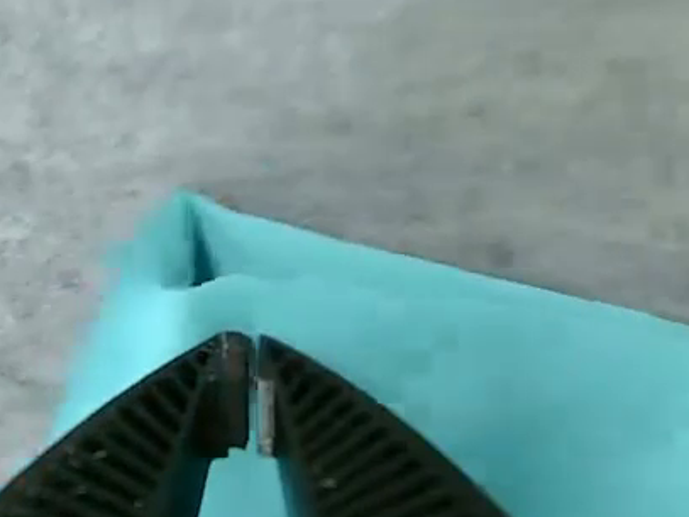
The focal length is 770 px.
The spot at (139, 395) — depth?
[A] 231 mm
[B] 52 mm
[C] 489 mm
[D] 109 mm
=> D
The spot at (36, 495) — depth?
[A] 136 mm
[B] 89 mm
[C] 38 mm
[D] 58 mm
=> B
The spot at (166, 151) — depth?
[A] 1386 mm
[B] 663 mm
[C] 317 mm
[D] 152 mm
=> D
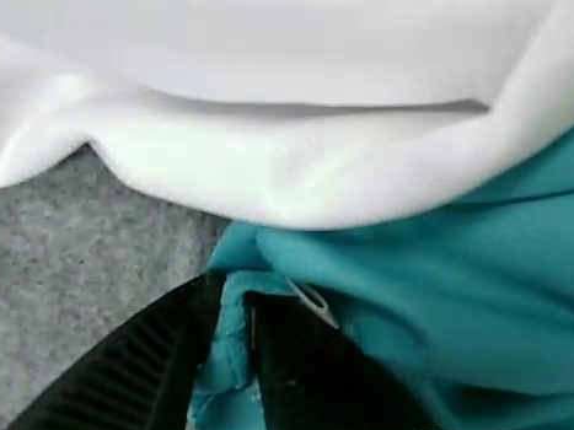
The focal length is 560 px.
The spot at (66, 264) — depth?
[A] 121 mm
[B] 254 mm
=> A
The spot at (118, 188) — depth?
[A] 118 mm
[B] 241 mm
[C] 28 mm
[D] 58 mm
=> A
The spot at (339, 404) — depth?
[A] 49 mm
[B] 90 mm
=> B
